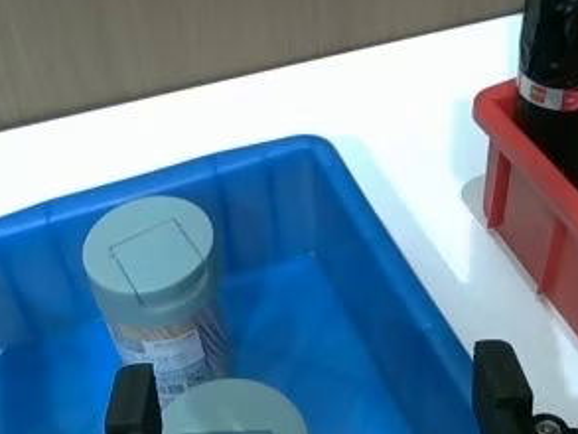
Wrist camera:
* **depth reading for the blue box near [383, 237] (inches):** 11.6
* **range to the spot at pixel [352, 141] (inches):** 17.9
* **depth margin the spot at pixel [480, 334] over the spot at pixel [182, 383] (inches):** 1.9
